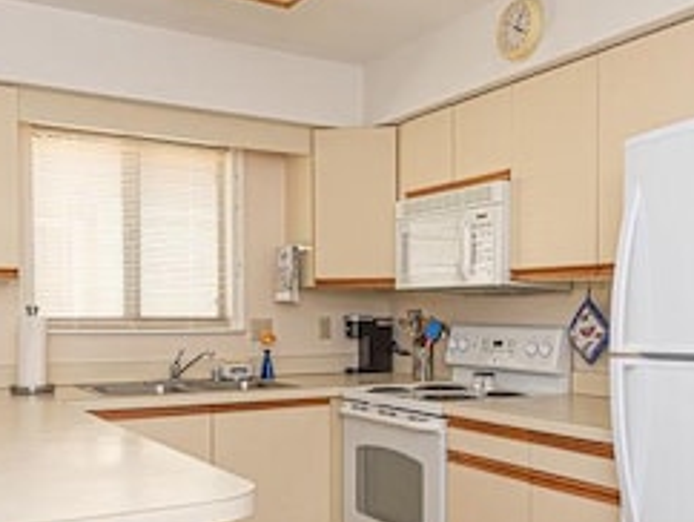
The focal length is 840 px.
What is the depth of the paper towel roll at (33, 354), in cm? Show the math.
Edge pixels: (30, 304), (30, 394)
True span ≈ 36.8 cm
Span in pixels = 394 - 304 = 90 px
Distance = focal length · true span / span in pixels = 840 · 36.8 / 90 = 343.5 cm
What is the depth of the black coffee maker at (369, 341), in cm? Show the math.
Edge pixels: (369, 315), (369, 374)
True span ≈ 30.2 cm
Span in pixels = 374 - 315 = 59 px
Distance = focal length · true span / span in pixels = 840 · 30.2 / 59 = 430.0 cm
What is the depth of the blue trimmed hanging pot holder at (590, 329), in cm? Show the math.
Edge pixels: (587, 293), (587, 365)
True span ≈ 27.7 cm
Span in pixels = 365 - 293 = 72 px
Distance = focal length · true span / span in pixels = 840 · 27.7 / 72 = 323.2 cm
